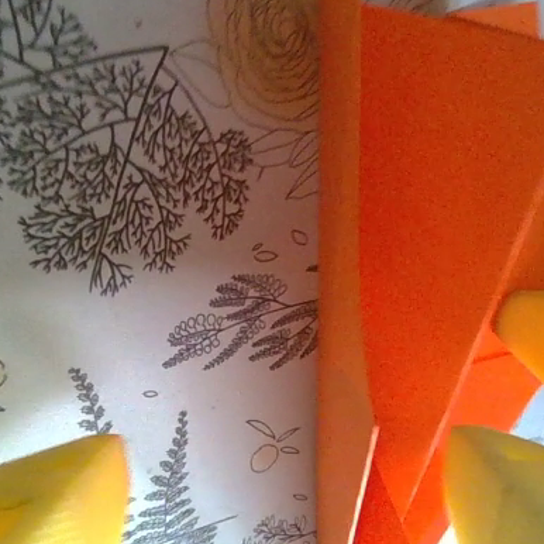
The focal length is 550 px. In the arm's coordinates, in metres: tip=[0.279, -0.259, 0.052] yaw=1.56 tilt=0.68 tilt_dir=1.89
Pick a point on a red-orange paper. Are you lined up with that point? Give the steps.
Red-orange paper: at (447, 110)
Going straight down, the gripper lands at: (184, 380)
Gap right in the image: about 0.041 m
Gap up in the image: about 0.056 m
Image right, in the arm's axes = (cos(yaw), sin(yaw)) = (cos(1.56), sin(1.56)) = (0.011, 1.000)
Image up, in the arm's axes = (-sin(yaw), cos(yaw)) = (-1.000, 0.011)
Move = gap right * image right + gap up * image up = 0.041 * (0.011, 1.000) + 0.056 * (-1.000, 0.011) = (-0.056, 0.042) m
New position = tip + move = (0.279, -0.259) + (-0.056, 0.042) = (0.223, -0.217) m
Length of the move = sqrt((-0.056)^2 + 0.042^2) = 0.070 m
Lined up (within 0.02 m)? 0.070 >= 0.02, so no
